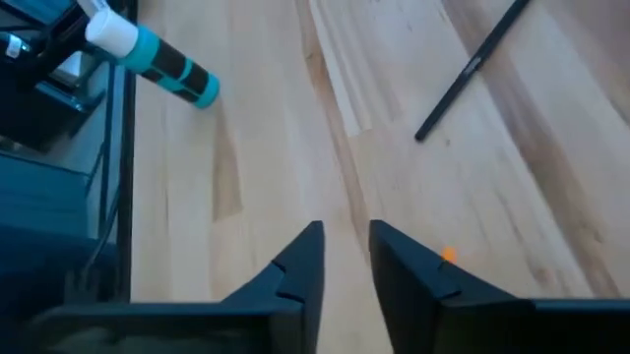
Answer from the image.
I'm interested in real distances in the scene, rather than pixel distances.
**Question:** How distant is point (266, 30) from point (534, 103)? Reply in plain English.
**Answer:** Measured point to point, point (534, 103) and point (266, 30) are 8.7 inches apart.

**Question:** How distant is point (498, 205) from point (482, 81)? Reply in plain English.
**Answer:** Measured point to point, point (482, 81) and point (498, 205) are 2.9 inches apart.

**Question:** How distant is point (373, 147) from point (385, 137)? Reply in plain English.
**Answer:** Measured point to point, point (385, 137) and point (373, 147) are 0.4 inches apart.

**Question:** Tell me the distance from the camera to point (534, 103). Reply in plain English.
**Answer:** In camera coordinates, point (534, 103) has a depth of 6.6 inches.

